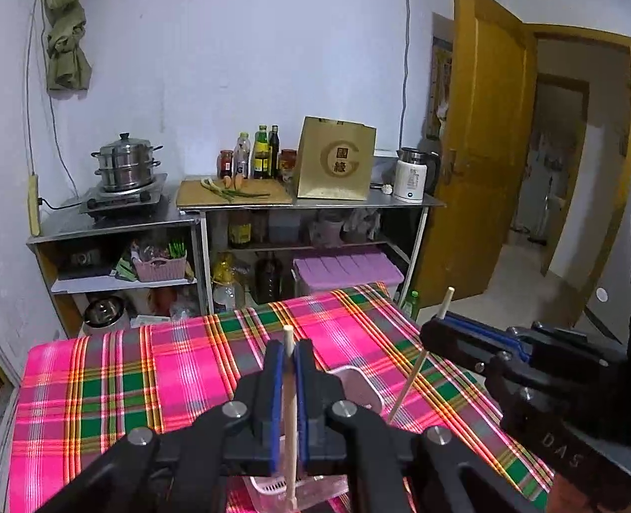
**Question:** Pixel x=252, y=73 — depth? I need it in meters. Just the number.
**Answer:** 1.3

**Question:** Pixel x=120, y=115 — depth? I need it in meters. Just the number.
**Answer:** 1.1

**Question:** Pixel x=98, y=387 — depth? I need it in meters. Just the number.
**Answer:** 0.4

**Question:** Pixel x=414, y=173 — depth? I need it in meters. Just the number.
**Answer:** 1.3

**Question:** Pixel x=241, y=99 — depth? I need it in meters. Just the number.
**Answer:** 1.3

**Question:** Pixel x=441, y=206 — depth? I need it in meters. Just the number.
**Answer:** 1.4

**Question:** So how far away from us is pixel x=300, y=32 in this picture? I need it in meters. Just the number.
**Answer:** 1.2

